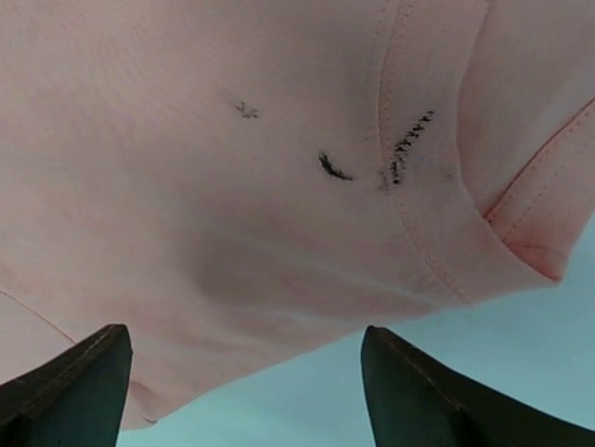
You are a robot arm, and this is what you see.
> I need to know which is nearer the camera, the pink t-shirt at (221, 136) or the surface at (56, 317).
The pink t-shirt at (221, 136).
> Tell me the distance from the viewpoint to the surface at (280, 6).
13.8 cm.
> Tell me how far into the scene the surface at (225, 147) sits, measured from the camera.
15.5 cm.
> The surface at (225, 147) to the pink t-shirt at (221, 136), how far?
0.3 cm.
